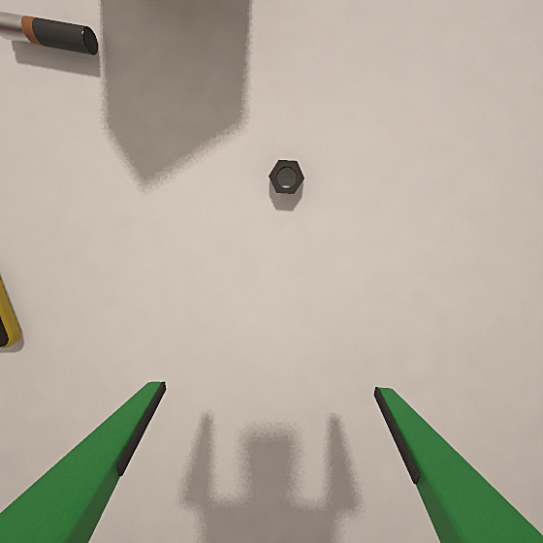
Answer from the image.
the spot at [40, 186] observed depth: 0.154 meters
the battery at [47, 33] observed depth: 0.122 meters
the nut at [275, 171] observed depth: 0.134 meters
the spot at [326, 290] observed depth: 0.160 meters
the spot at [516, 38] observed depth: 0.119 meters
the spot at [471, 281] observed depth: 0.152 meters
